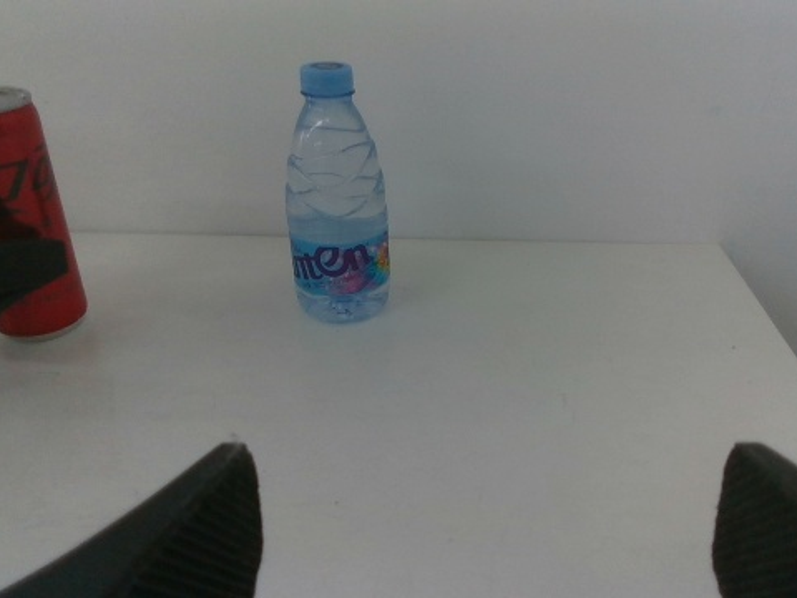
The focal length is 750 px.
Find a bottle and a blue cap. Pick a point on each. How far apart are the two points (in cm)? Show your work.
Bottle: pixel (334, 193), depth: about 47.8 cm
Blue cap: pixel (326, 77), depth: about 46.0 cm
Difference across the image: about 6.8 cm
Depth difference = 47.8 - 46.0 = 1.8 cm
Total distance = sqrt(difference across the image^2 + depth difference^2) = sqrt(6.8^2 + 1.8^2) = 7.0 cm
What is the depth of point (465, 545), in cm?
34.0
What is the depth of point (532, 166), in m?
0.623
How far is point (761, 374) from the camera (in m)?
0.471
